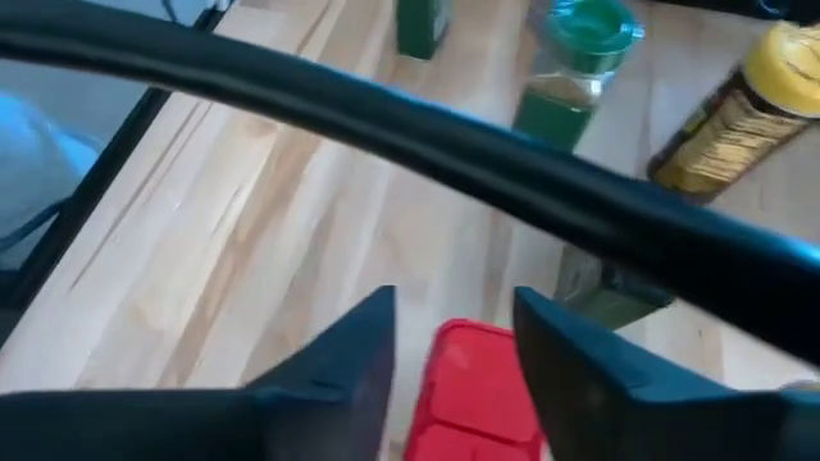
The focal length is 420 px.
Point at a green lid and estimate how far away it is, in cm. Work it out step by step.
Pixel: (593, 30)
Opposite edges: (546, 37), (641, 37)
Span in the image = 641 - 546 = 95 px
Actual span ~ 4.7 cm
Depth = focal length * actual span / span in the image = 420 * 4.7 / 95 = 20.8 cm
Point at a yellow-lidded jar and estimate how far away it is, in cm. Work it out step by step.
Pixel: (759, 110)
Opposite edges: (718, 88), (781, 145)
Span in the image = sqrt((781 - 718)**2 + (145 - 88)**2) = 85 px
Actual span ~ 4.3 cm
Depth = focal length * actual span / span in the image = 420 * 4.3 / 85 = 21.2 cm
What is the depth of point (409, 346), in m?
0.240
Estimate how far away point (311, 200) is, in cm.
28.2
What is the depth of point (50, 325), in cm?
24.6
